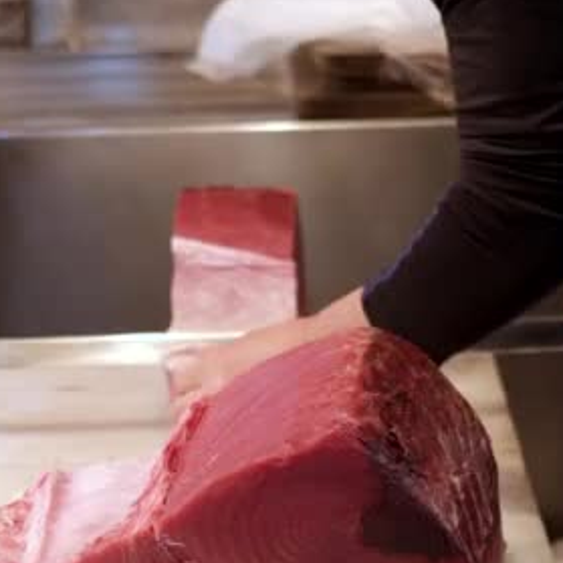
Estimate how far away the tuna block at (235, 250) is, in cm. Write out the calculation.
Edges: (235, 186), (235, 331)
Physical size ≈ 16.4 cm
Size in the image = 331 - 186 = 145 px
Focal length ≈ 1440 px
Depth = focal length × physical size / size in the image = 1440 × 16.4 / 145 = 162.9 cm
